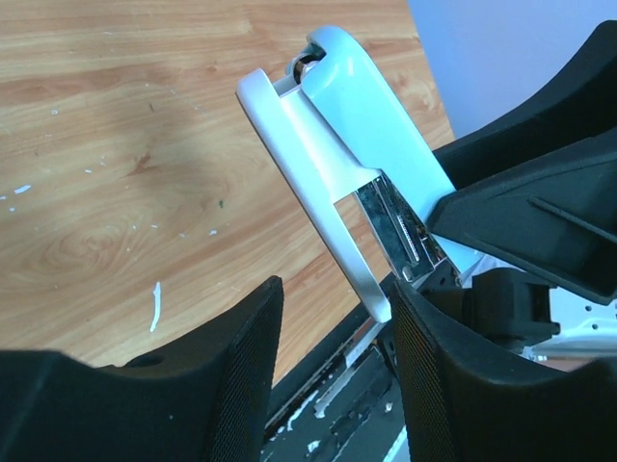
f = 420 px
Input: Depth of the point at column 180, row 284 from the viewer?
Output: 0.309m
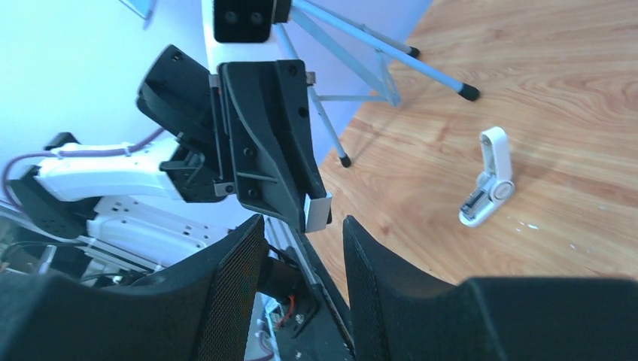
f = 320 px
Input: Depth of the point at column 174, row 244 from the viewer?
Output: 0.484m
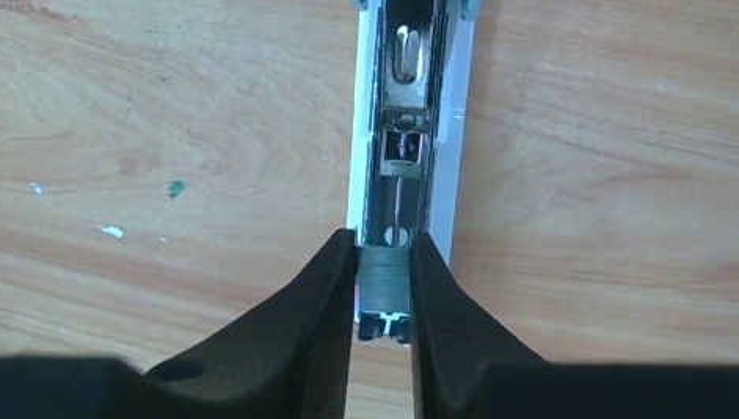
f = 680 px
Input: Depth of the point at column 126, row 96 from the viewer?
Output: 0.196m
